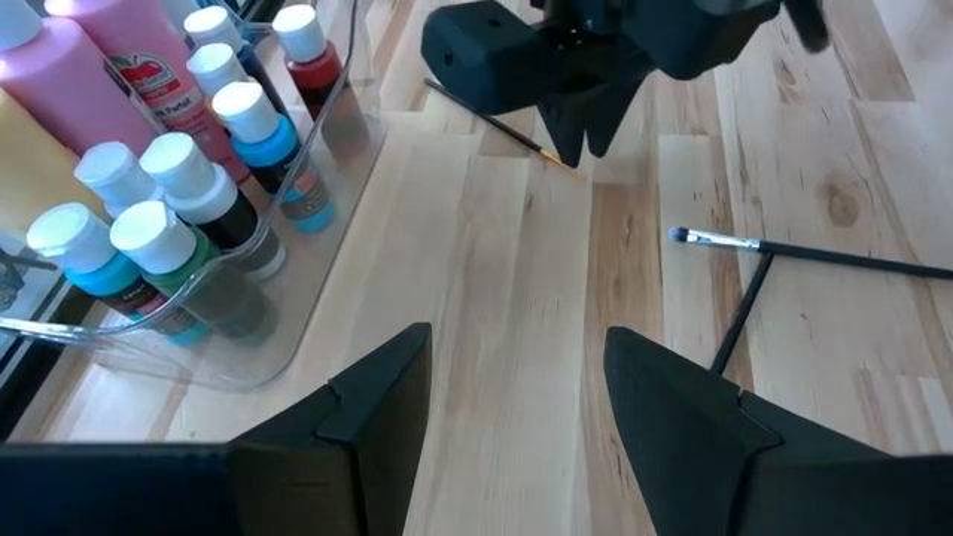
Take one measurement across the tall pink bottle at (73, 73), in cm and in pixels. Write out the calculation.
Real span ≈ 4.4 cm
Endpoints: (33, 115), (97, 49)
Apparent span = √((97 - 33)² + (115 - 49)²) = 92 px
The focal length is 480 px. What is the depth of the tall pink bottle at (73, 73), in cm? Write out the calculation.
Distance = focal length × real span / apparent span = 480 × 4.4 / 92 = 23.0 cm
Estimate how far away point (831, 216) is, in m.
0.294
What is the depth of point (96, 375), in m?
0.289
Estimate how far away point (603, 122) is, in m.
0.305
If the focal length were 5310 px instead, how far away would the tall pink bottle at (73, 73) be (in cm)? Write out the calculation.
Distance = focal length × real span / apparent span = 5310 × 4.4 / 92 = 254.0 cm
